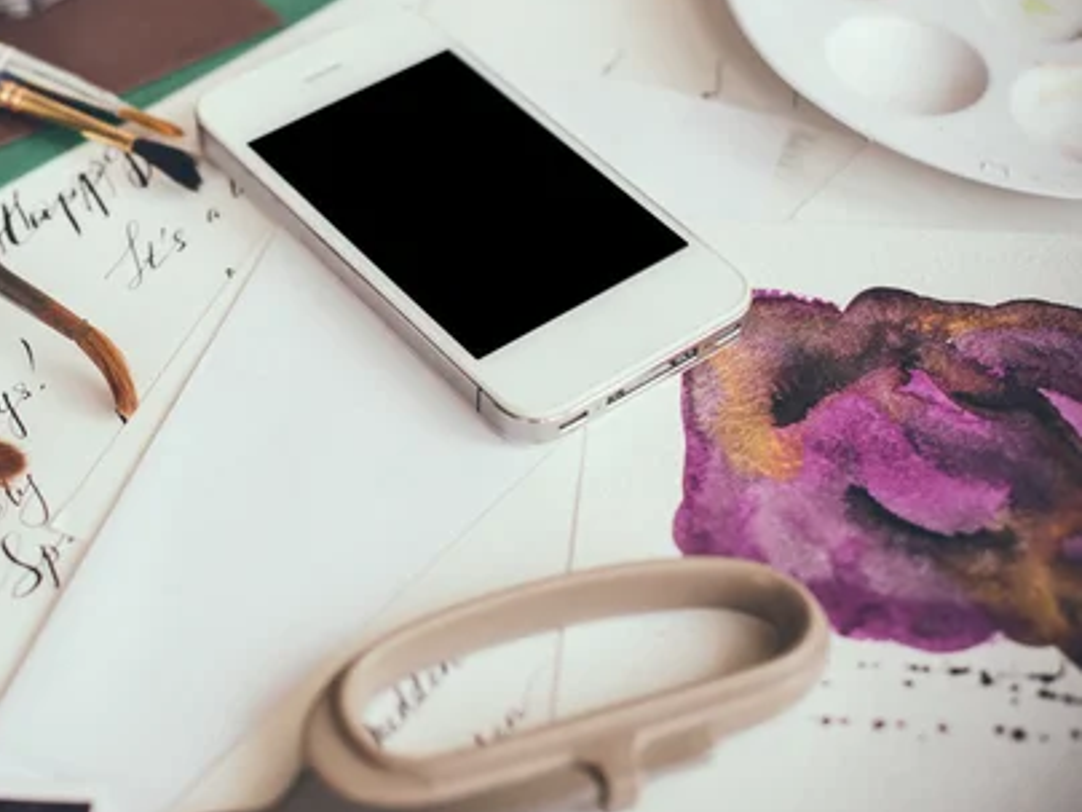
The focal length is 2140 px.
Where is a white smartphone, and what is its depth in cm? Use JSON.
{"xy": [475, 223], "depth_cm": 42.0}
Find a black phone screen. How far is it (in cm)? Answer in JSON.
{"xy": [467, 202], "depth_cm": 42.3}
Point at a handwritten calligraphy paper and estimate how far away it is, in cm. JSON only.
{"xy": [1, 395], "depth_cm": 41.5}
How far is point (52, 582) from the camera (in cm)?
39.1
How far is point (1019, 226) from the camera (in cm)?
43.3
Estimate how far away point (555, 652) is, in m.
0.378
